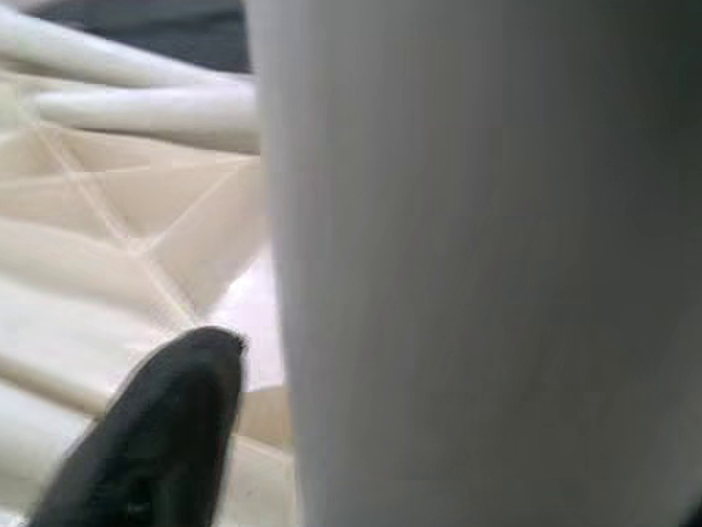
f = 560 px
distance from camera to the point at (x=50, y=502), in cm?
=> The point at (x=50, y=502) sits about 6.0cm away.
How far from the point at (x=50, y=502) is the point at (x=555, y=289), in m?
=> Estimated: 0.057m.
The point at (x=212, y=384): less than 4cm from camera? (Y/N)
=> N
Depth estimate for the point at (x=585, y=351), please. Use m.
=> About 0.054m from the camera.
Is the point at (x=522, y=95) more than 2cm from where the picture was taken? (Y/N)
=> Y
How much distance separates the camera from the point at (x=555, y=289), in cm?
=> Approximately 5.1cm.
